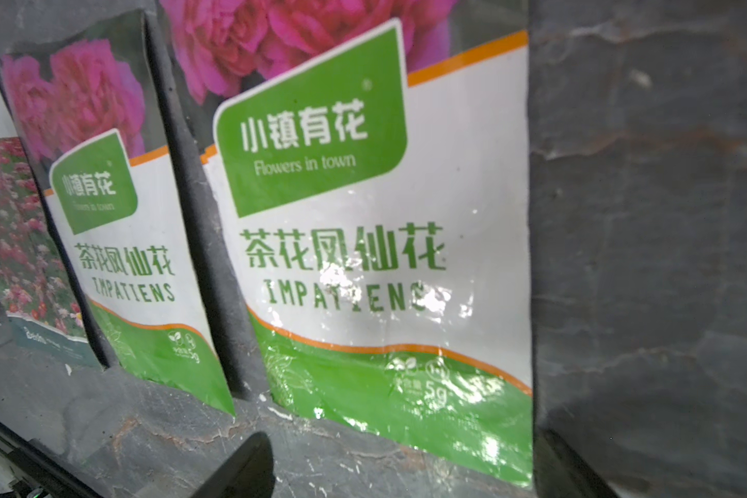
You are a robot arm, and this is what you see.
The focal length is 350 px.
Which side of the fingers is the packet near 80,87 on, and how far over (metres)?
left 0.123 meters
Which way, up or down in its own camera frame, should the end effector shift to point directly at the packet near 80,87?
up
From this vantage point, how far off is the packet near 80,87 (metres)?
roughly 0.129 meters
